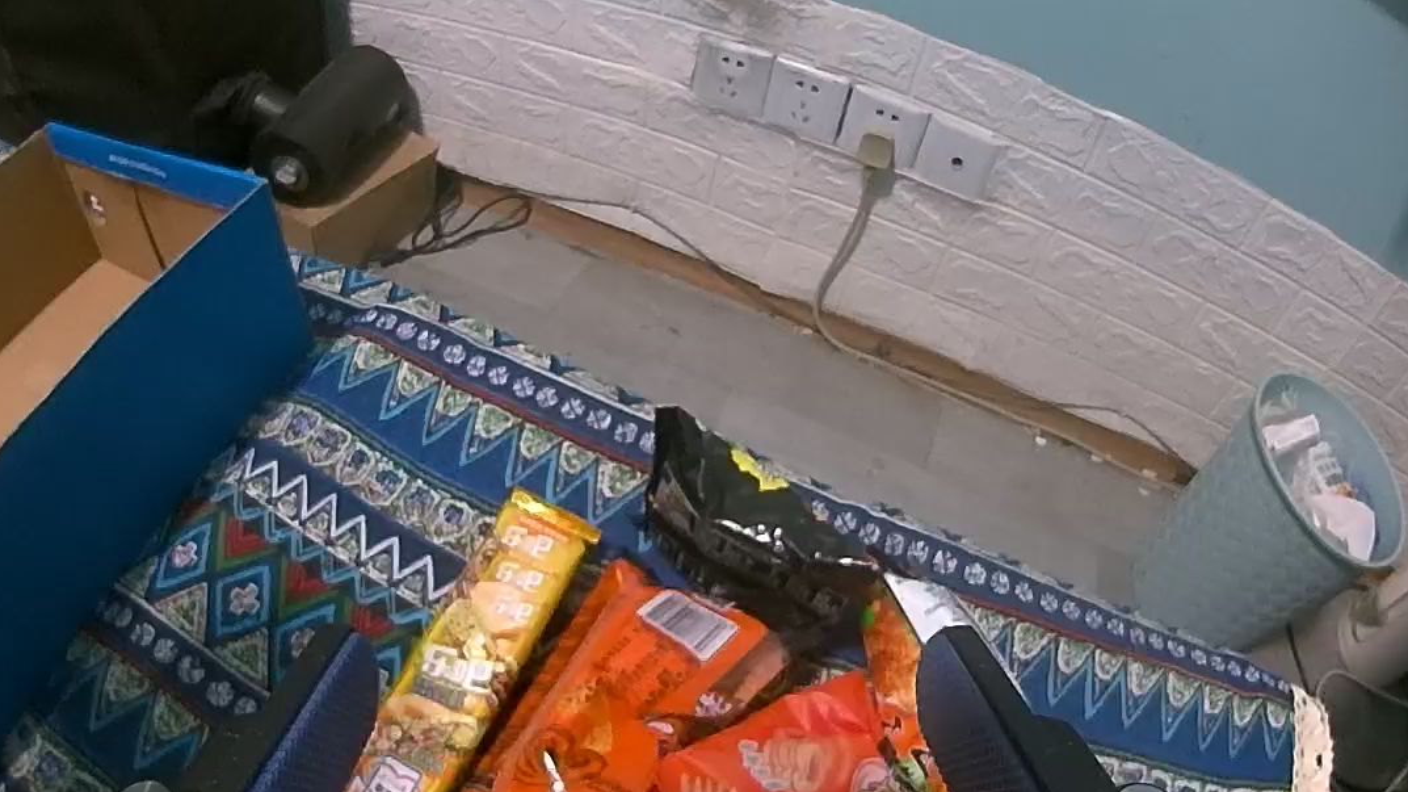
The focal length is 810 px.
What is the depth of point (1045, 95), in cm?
67.9
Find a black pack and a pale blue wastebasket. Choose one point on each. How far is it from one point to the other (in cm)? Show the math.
Black pack: pixel (738, 508), depth ≈ 31.3 cm
Pale blue wastebasket: pixel (1291, 498), depth ≈ 56.8 cm
Difference in the image plane ≈ 55.1 cm
Depth difference = 56.8 - 31.3 = 25.5 cm
Straight-line distance = sqrt(difference in the image plane^2 + depth difference^2) = sqrt(55.1^2 + 25.5^2) = 60.7 cm
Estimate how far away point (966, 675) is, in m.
0.096
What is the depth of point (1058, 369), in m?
0.894
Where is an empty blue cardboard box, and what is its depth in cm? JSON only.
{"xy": [67, 447], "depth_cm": 26.8}
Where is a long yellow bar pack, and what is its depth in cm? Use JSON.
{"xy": [450, 695], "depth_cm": 29.9}
